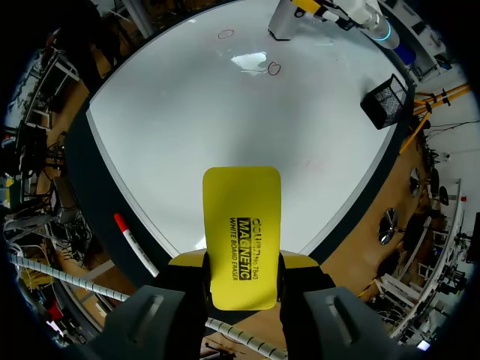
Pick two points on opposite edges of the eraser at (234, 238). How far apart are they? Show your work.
Real span: about 4.6 cm
Endpoints: (205, 238), (280, 238)
Span in the image = 280 - 205 = 75 px
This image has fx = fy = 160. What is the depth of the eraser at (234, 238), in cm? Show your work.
Distance from the camera = focal length * real span / span in the image = 160 * 4.6 / 75 = 9.8 cm
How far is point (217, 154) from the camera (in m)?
0.227
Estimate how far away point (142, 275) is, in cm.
22.6
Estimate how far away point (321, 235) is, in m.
0.232
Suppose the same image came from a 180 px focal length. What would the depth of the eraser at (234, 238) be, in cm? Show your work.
Distance from the camera = focal length * real span / span in the image = 180 * 4.6 / 75 = 11.0 cm
